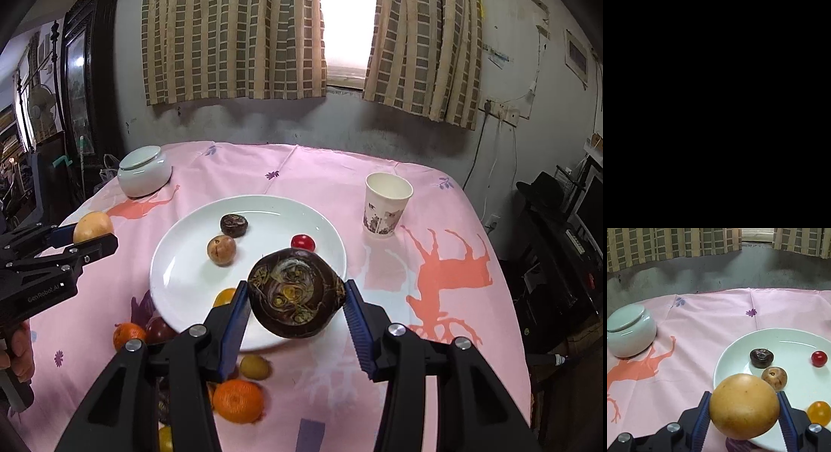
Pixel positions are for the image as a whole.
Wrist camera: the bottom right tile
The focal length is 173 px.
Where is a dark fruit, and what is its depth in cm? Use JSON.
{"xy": [762, 357], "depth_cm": 29.5}
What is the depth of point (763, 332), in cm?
34.8
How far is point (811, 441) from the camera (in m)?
0.068
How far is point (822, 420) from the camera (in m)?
0.199
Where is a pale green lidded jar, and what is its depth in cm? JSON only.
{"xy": [629, 332], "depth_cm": 30.0}
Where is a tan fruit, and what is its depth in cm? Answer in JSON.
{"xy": [774, 378], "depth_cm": 25.2}
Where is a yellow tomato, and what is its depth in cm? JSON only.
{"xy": [819, 413], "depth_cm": 20.2}
